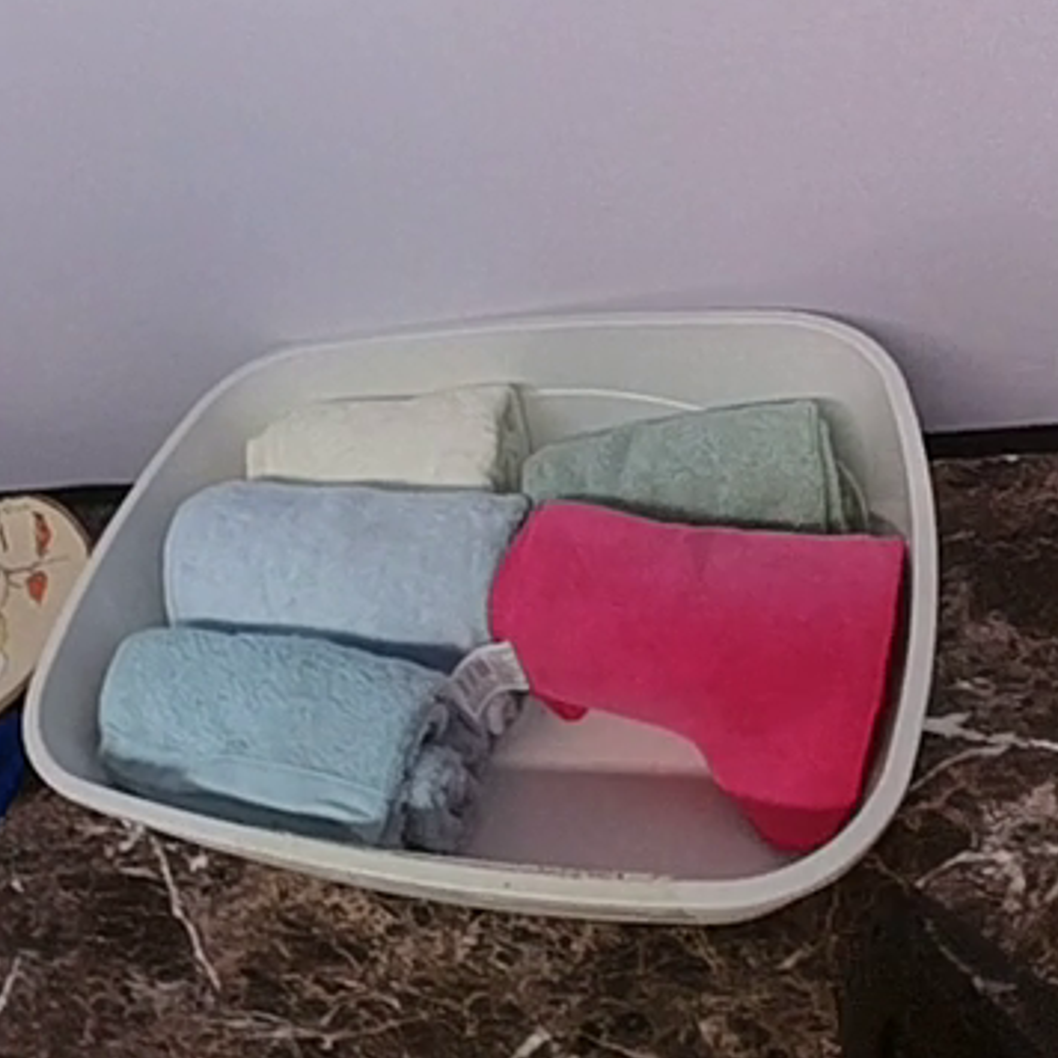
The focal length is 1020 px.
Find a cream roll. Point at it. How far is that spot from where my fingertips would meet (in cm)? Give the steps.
Where the fingertips would meet: pixel (409, 958), depth ≈ 9.4 cm
Cream roll: pixel (390, 441), depth ≈ 49.4 cm
Forward = object depth - fingertip depth = 49.4 - 9.4 = 40.0 cm
Right of the fingertips ≈ -0.8 cm
Down from the fingertips ≈ -5.2 cm
Straight-line distance = sqrt(forward^2 + right^2 + down^2) = sqrt(40.0^2 + (-0.8)^2 + (-5.2)^2) = 40.3 cm
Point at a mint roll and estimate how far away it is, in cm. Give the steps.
Pixel: (687, 462)
Edge pixels: (524, 465), (839, 465)
Size in pixels = 839 - 524 = 315 px
Physical size ≈ 13.7 cm
Distance = focal length * physical size / size in pixels = 1020 * 13.7 / 315 = 44.4 cm
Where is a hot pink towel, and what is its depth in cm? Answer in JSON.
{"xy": [717, 634], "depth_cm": 33.8}
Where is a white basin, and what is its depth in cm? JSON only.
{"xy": [494, 872], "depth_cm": 28.9}
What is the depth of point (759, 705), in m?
0.328
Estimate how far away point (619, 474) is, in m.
0.429
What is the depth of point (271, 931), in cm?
38.1
